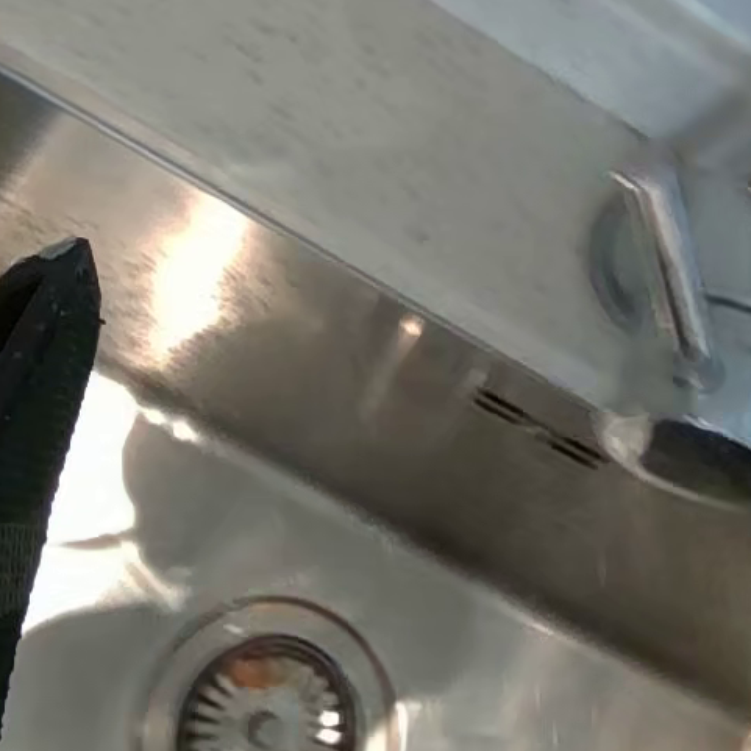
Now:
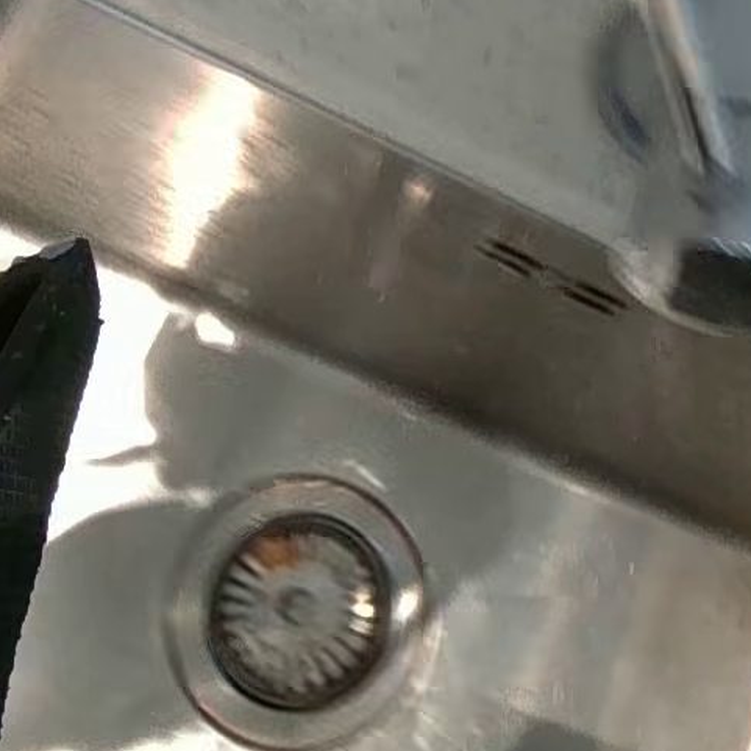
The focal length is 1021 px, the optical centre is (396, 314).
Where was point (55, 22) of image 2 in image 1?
[95, 157]
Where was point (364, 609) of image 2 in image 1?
[329, 737]
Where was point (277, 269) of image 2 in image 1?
[265, 391]
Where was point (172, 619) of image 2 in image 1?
[140, 733]
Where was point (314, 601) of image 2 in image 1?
[281, 726]
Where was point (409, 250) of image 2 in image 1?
[399, 385]
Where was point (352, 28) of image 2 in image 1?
[373, 192]
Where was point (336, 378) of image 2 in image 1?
[322, 504]
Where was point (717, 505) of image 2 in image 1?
[682, 656]
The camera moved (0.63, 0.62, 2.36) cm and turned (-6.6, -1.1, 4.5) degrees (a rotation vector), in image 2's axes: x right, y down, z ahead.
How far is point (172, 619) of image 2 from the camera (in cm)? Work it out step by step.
Match in image 1: (140, 733)
Lens distortion: small
With the camera's turn undone = (140, 733) rotated by (6.6, 1.1, -4.5) degrees = (198, 617)
Shift in x = 198 - 172 = 26 px
Pixels from centre = 198 - 396 = -198 px
Depth = (focal length * move right - pixels from centre * move ahead) / shift = (1021 * 0.63 - (-198) * 2.36) / 26 = (643.23 - (-467.28)) / 26 = 1110.51 / 26 = 42.7 cm
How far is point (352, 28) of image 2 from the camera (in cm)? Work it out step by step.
Match in image 1: (373, 192)
Lens distortion: small
With the camera's turn undone = (373, 192) rotated by (6.6, 1.1, -4.5) degrees = (378, 72)
Shift in y = 72 - 28 = 44 px
Pixels from centre = 72 - 314 = -242 px
Depth = (focal length * move down - pixels from centre * move ahead) / shift = (1021 * 0.62 - (-242) * 2.36) / 44 = (633.02 - (-571.12)) / 44 = 1204.14 / 44 = 27.4 cm
